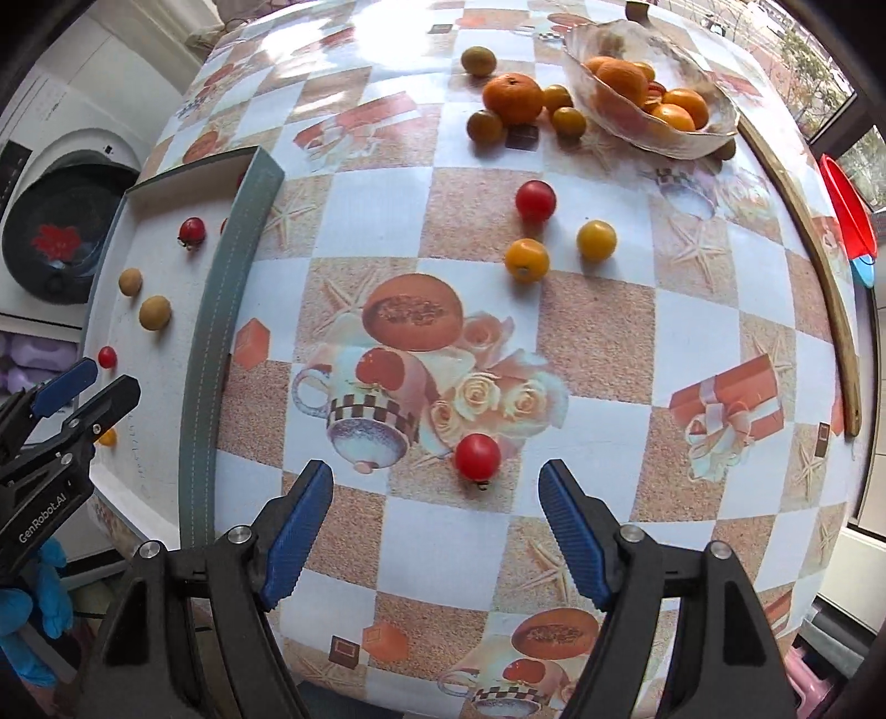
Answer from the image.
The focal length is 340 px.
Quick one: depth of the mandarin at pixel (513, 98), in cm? approximately 14.5 cm
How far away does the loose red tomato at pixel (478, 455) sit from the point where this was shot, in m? approximately 0.148 m
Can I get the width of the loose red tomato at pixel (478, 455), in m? approximately 0.022 m
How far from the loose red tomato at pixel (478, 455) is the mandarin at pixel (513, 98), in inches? approximately 7.9 in
